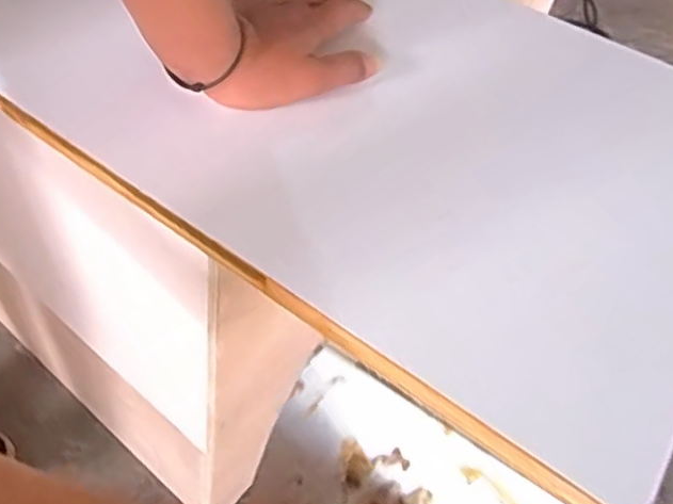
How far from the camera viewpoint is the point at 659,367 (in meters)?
0.367

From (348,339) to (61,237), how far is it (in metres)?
0.323

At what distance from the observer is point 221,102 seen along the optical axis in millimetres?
424

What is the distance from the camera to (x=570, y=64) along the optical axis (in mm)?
508

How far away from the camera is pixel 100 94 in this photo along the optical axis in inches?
16.54

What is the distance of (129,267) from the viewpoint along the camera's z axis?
50.7 cm

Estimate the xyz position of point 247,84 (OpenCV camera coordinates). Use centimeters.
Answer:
(-5.4, -10.1, 40.9)

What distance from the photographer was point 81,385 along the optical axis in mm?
824

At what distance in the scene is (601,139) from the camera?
1.565ft

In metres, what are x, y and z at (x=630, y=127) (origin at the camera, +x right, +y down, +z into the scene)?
(0.189, -0.085, 0.484)

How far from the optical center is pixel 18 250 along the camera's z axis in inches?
26.27

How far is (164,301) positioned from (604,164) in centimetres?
30.5

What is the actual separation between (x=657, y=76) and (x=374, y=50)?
0.648ft

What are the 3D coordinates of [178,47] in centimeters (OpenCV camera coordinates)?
(-9.0, -11.7, 38.2)

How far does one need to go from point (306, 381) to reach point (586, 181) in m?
0.220

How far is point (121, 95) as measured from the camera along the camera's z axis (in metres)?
0.421

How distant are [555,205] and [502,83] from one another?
102 mm
